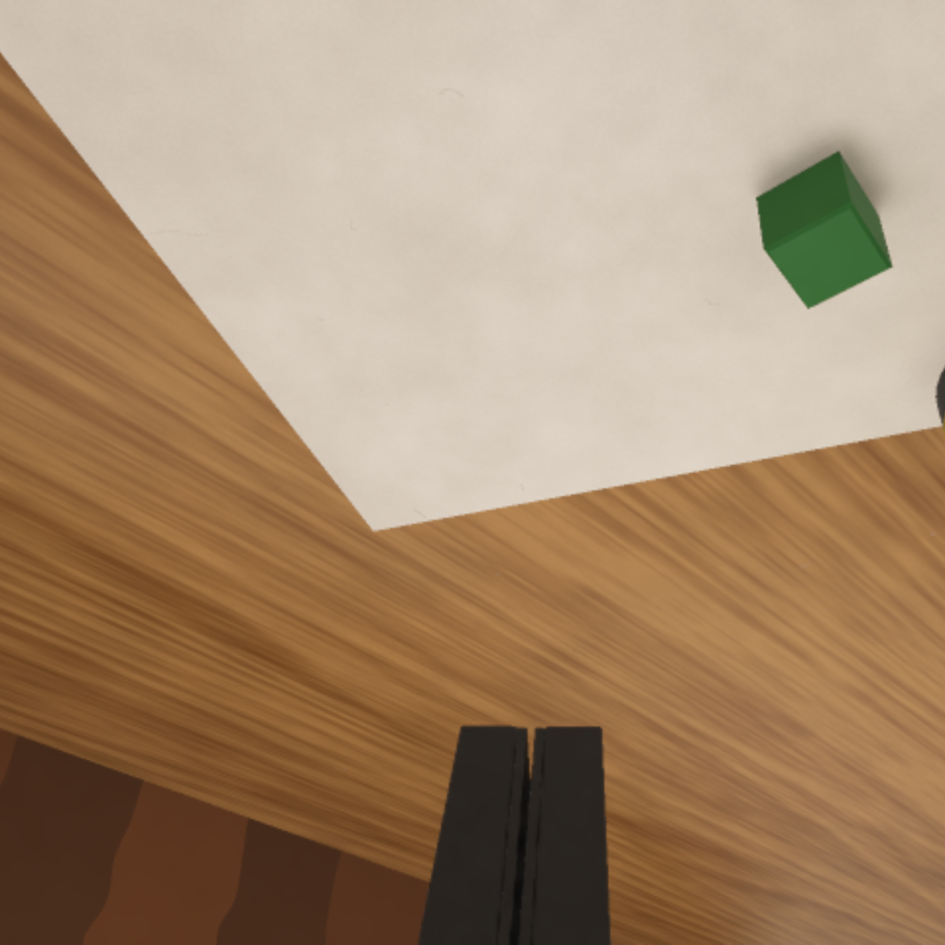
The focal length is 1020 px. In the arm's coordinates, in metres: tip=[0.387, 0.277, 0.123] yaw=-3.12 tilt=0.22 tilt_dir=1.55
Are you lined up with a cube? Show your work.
Cube: at (823, 231)
Where the gripper would land: (578, 50)
Error right in the image: about 0.068 m
Error up in the image: about -0.037 m
Image right, in the arm's axes = (cos(yaw), sin(yaw)) = (cos(-3.12), sin(-3.12)) = (-1.000, -0.022)
Image up, in the arm's axes = (-sin(yaw), cos(yaw)) = (0.022, -1.000)
Move = error right * image right + error up * image up = 0.068 * (-1.000, -0.022) + (-0.037) * (0.022, -1.000) = (-0.069, 0.036) m
New position = tip + move = (0.387, 0.277) + (-0.069, 0.036) = (0.318, 0.313) m
Length of the move = sqrt((-0.069)^2 + 0.036^2) = 0.078 m
Lined up (within 0.02 m)? 0.078 >= 0.02, so no
